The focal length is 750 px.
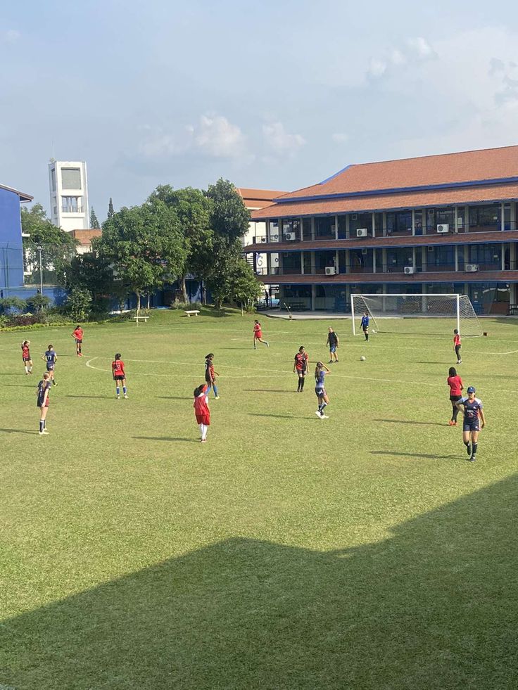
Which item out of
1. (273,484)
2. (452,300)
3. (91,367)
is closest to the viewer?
(273,484)

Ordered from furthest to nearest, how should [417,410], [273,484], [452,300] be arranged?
[452,300] > [417,410] > [273,484]

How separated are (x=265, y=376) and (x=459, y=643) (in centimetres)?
2470

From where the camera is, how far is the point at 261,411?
85.4 feet

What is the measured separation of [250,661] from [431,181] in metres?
72.9

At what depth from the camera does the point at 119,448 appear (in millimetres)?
21141

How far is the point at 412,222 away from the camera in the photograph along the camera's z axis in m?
77.0

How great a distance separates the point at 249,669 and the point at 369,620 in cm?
209

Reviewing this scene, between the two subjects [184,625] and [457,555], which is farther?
[457,555]

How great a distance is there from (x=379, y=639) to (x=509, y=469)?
29.7 feet

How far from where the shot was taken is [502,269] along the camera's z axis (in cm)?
7175

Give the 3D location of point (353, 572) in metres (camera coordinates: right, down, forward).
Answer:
(1.56, 3.75, 12.32)

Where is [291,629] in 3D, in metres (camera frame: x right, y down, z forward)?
(0.45, 3.98, 10.43)

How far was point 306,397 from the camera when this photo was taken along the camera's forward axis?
93.8 ft

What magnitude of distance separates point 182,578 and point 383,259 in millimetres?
69746

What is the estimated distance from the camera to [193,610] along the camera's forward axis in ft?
36.6

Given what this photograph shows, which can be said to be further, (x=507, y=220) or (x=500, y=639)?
(x=507, y=220)

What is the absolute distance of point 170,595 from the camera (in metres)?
11.7

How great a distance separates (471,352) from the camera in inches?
1652

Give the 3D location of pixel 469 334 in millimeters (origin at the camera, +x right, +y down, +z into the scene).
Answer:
(14616, -734, 52000)

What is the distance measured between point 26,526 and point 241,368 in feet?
74.3

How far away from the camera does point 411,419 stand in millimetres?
24109

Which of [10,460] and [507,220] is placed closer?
[10,460]
